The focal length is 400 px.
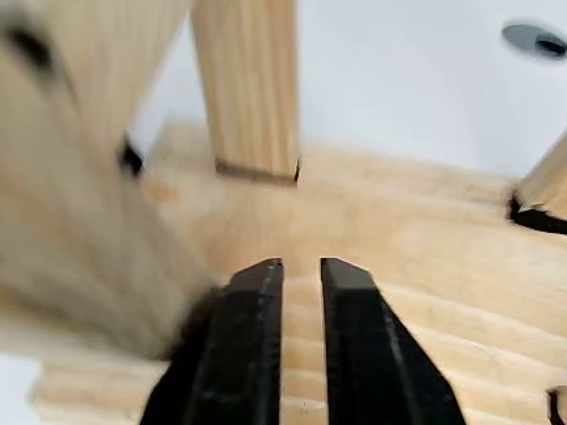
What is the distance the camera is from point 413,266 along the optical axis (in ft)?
0.547

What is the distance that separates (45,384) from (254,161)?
0.395 ft

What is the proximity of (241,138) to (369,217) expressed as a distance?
0.218ft

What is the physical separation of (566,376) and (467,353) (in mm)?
39

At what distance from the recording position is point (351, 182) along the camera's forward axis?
0.194 m

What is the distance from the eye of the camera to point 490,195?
19.6 centimetres

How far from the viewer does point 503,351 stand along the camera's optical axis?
5.77 inches

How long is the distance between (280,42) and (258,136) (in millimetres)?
40

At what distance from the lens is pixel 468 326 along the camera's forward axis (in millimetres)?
151

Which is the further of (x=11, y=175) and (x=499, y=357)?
(x=499, y=357)

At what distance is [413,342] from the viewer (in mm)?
64

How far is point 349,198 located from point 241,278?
114 millimetres

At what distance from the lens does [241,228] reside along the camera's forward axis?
174 millimetres

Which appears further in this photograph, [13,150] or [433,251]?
[433,251]

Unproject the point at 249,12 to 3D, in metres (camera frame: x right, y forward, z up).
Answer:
(-0.011, 0.137, 0.063)

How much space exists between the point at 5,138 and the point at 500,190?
0.204 m

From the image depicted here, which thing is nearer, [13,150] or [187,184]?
[13,150]

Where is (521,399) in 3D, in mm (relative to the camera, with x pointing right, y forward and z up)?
(87, 137, -68)

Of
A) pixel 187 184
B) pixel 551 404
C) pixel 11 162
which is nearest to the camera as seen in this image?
pixel 11 162

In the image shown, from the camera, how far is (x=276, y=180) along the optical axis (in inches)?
7.53

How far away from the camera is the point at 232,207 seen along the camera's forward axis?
0.593ft

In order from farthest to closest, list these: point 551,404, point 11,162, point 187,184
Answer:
point 187,184 > point 551,404 > point 11,162

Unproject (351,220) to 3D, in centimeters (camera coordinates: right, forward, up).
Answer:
(3.1, 18.0, -0.4)
